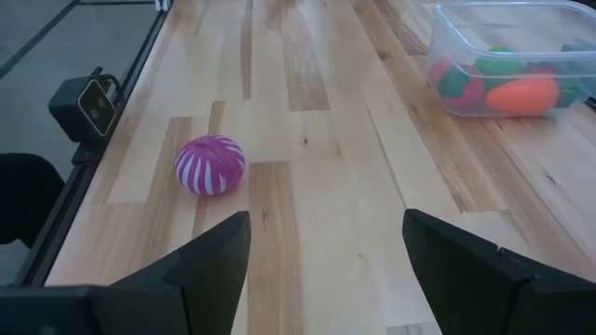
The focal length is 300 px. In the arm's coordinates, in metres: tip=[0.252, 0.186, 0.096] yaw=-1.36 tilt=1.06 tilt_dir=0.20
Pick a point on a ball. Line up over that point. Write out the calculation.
Ball: at (209, 158)
Going straight down, the gripper lands at: (310, 313)
Error right in the image ≈ -0.078 m
Error up in the image ≈ 0.103 m
Image right, in the arm's axes = (cos(yaw), sin(yaw)) = (cos(-1.36), sin(-1.36)) = (0.209, -0.978)
Image up, in the arm's axes = (-sin(yaw), cos(yaw)) = (0.978, 0.209)
Move = error right · image right + error up · image up = -0.078 · (0.209, -0.978) + 0.103 · (0.978, 0.209) = (0.084, 0.098) m
New position = tip + move = (0.252, 0.186) + (0.084, 0.098) = (0.336, 0.284) m
Length of the move = √(0.084² + 0.098²) = 0.129 m
Lined up already (within 0.02 m)? 0.129 ≥ 0.02, so no
